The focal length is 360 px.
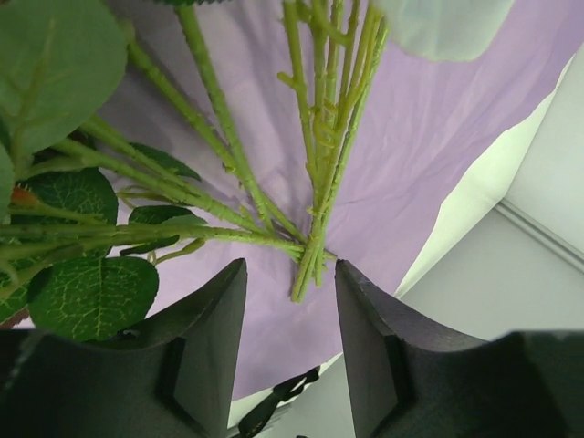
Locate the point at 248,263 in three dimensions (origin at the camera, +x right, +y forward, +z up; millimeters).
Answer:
(-30, 239, -26)

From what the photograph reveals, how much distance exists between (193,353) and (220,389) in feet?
0.103

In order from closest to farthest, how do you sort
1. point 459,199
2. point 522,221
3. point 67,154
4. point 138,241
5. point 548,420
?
point 548,420, point 67,154, point 138,241, point 459,199, point 522,221

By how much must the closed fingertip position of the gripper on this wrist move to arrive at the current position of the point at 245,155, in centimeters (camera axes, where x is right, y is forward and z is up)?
(-2.1, 1.9, 5.0)

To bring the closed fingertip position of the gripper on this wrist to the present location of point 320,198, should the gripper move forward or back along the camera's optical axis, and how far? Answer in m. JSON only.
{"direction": "forward", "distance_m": 0.071}

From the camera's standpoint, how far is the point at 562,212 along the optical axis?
2.323 ft

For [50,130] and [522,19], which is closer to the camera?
[50,130]

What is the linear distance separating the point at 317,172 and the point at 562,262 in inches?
33.08

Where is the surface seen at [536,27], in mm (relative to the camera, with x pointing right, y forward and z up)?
(176, 258, 143)

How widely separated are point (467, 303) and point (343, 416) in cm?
40.6

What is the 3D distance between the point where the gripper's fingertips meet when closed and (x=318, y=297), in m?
0.254

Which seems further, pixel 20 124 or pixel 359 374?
pixel 359 374

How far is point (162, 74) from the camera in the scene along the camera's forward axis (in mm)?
118

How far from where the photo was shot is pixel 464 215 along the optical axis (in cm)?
65.4

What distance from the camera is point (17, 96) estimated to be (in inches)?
2.57

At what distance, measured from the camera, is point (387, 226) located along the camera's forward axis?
0.379 metres

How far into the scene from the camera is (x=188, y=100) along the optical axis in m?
0.131

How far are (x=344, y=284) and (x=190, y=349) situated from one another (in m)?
0.066

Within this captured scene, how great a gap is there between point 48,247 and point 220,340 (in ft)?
0.176

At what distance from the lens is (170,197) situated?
0.428ft

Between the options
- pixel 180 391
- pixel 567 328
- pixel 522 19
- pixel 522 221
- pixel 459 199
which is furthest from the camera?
pixel 522 221

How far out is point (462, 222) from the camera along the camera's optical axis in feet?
2.250

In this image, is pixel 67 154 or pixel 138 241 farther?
pixel 138 241

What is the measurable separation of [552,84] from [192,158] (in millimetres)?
352

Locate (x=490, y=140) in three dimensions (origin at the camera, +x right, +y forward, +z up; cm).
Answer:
(20.2, 36.5, 8.6)

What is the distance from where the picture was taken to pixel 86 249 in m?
0.106

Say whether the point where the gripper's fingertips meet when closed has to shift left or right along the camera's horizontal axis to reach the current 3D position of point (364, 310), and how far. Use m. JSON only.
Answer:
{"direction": "right", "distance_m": 0.019}
